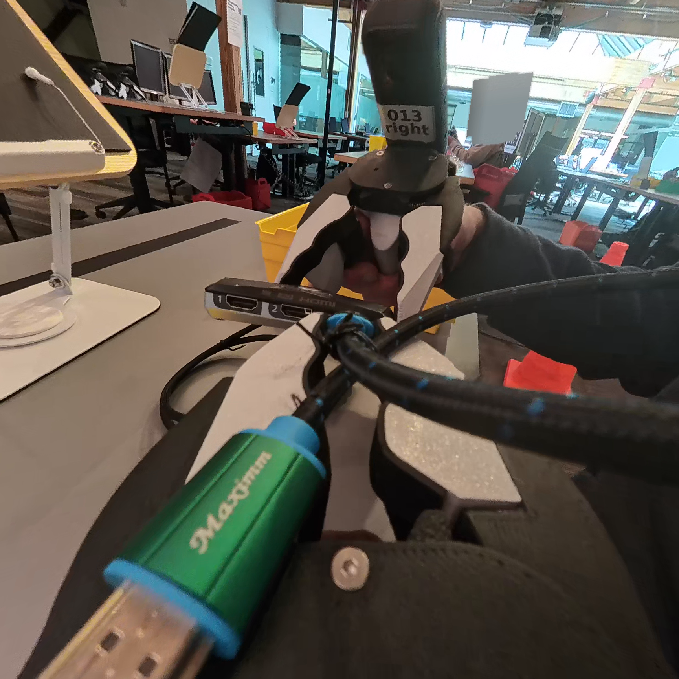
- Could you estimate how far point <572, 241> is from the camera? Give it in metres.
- ~3.75m
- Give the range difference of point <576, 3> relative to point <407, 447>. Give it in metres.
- ~4.73m
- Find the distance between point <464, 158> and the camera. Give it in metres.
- ~2.34m
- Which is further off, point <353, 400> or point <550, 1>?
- point <550, 1>
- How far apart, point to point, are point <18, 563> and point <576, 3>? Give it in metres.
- ~7.93m
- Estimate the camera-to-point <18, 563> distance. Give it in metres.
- ~0.19m
